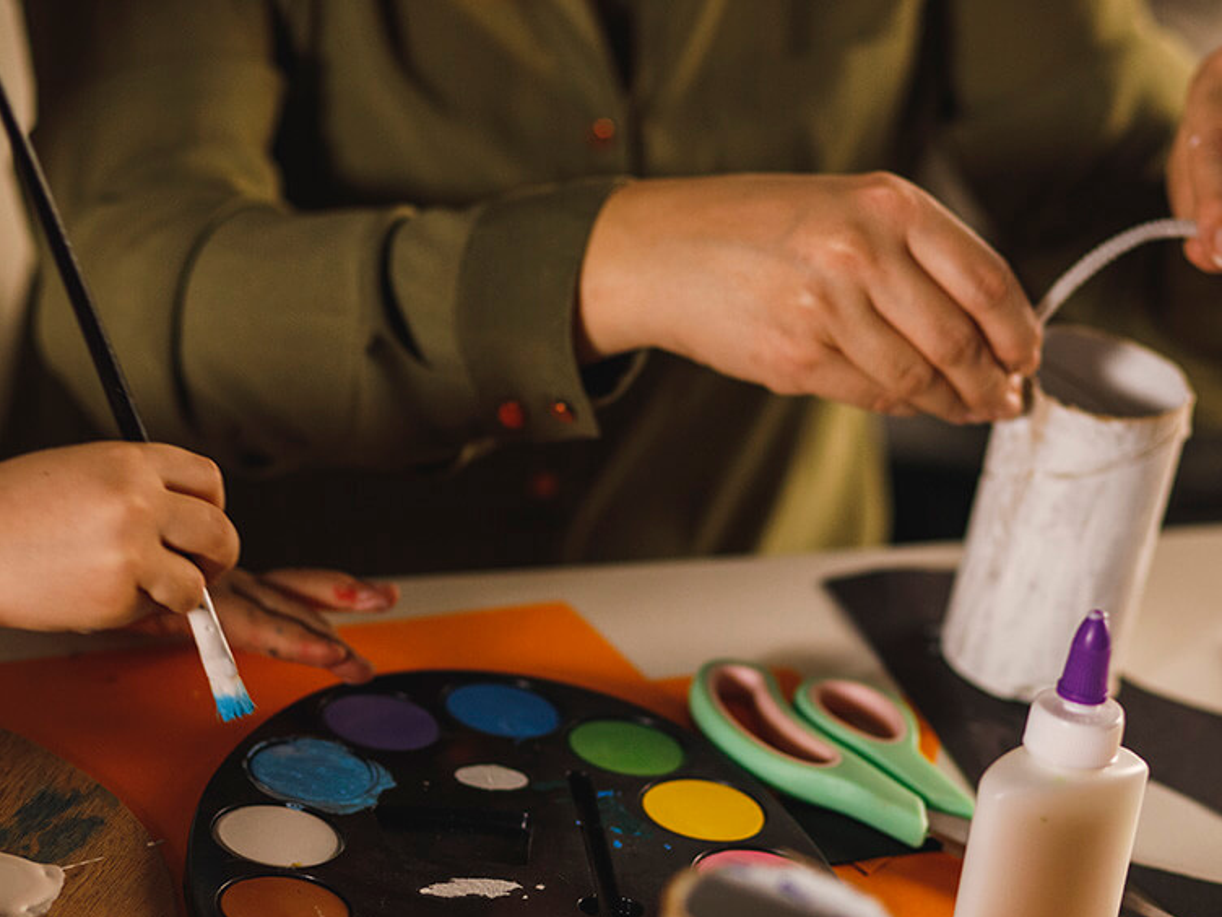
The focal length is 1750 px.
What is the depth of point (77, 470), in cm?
40.6
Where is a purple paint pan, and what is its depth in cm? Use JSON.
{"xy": [382, 724], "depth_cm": 45.1}
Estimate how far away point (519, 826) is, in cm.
41.6
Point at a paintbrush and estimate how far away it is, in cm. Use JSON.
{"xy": [111, 384], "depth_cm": 43.1}
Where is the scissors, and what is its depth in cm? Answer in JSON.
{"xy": [829, 748], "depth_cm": 46.8}
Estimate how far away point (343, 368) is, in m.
0.552
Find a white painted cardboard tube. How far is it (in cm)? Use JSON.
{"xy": [1065, 509], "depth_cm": 50.1}
